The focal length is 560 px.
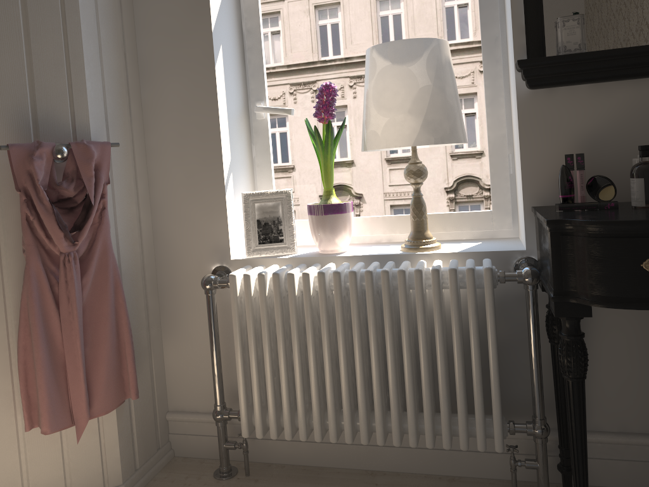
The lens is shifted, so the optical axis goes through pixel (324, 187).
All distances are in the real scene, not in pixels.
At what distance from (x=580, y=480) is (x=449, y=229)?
84 centimetres

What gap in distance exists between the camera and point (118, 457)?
1719 mm

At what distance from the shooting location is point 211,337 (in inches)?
71.5

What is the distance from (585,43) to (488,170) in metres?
0.53

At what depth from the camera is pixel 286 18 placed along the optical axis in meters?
2.07

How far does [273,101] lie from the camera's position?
2100 millimetres

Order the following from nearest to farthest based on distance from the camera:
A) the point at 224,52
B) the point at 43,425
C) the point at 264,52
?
the point at 43,425 < the point at 224,52 < the point at 264,52

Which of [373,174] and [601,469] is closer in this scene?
[601,469]

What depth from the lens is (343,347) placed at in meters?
1.64

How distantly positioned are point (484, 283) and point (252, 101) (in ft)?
3.56

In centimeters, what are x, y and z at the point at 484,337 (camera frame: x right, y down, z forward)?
(49, 46, 170)

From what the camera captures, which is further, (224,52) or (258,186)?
(258,186)

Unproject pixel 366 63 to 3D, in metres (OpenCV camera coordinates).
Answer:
(0.13, -0.39, 1.77)

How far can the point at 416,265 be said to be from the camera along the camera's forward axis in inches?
64.6

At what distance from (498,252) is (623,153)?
0.44m

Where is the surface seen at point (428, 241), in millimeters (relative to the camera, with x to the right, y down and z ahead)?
(328, 173, 1773)

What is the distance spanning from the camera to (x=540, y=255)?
61.1 inches

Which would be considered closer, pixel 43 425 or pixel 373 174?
pixel 43 425

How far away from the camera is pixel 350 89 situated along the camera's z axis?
2.02 m

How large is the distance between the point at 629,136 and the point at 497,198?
1.52 ft

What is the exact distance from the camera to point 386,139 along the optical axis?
1674 millimetres

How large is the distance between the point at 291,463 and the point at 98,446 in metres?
0.61

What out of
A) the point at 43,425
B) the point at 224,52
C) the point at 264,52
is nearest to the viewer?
the point at 43,425
